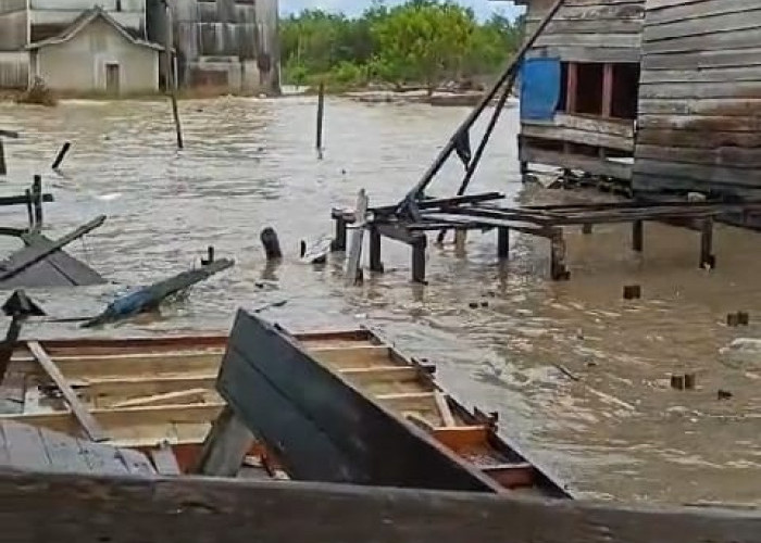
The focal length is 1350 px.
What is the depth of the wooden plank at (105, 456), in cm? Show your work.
Endpoints: (78, 439), (127, 472)
True span ~ 20.0 cm
Apparent span = sqrt((127 - 78)**2 + (472 - 439)**2) = 59 px
Distance = focal length * true span / apparent span = 1350 * 20.0 / 59 = 457.6 cm
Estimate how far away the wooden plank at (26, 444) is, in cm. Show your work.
Endpoints: (20, 423), (20, 468)
True span ~ 15.2 cm
Apparent span = 468 - 423 = 45 px
Distance = focal length * true span / apparent span = 1350 * 15.2 / 45 = 456.0 cm
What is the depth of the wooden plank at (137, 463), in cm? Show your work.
Endpoints: (117, 448), (156, 474)
True span ~ 16.3 cm
Apparent span = sqrt((156 - 117)**2 + (474 - 448)**2) = 47 px
Distance = focal length * true span / apparent span = 1350 * 16.3 / 47 = 468.2 cm
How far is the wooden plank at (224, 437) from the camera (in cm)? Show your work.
Endpoints: (231, 407), (197, 474)
True span ~ 23.1 cm
Apparent span = sqrt((231 - 197)**2 + (474 - 407)**2) = 75 px
Distance = focal length * true span / apparent span = 1350 * 23.1 / 75 = 415.8 cm
